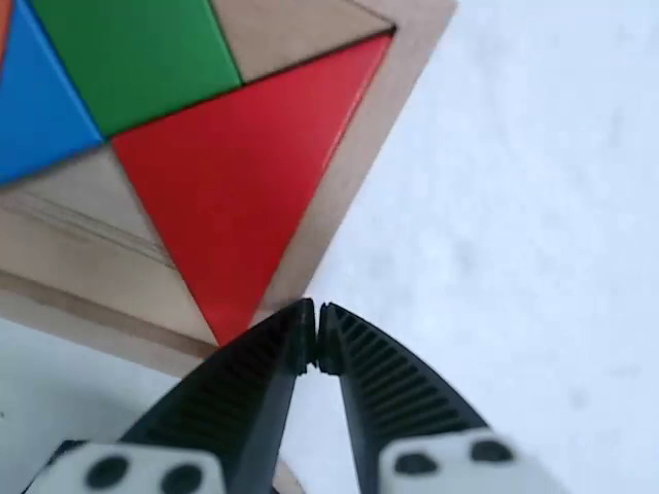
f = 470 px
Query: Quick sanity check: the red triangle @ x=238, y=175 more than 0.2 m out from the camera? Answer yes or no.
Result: no
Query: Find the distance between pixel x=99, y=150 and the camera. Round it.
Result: 0.12 m
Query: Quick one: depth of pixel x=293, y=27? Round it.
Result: 0.10 m
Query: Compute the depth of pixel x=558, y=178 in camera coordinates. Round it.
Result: 0.12 m
